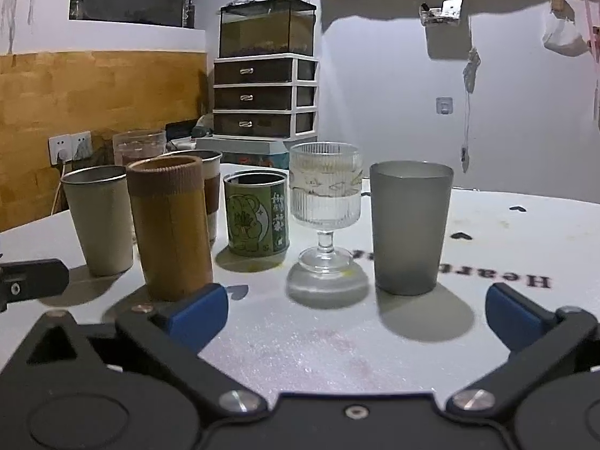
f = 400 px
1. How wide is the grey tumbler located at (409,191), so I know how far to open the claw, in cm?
Just about 6.4 cm.
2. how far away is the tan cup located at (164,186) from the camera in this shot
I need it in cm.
29.5 cm from the camera.
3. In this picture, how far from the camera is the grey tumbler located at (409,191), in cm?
Somewhere near 32.4 cm.
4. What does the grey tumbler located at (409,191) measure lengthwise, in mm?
Approximately 123 mm.
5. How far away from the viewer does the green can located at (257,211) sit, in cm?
The depth is 41.2 cm.
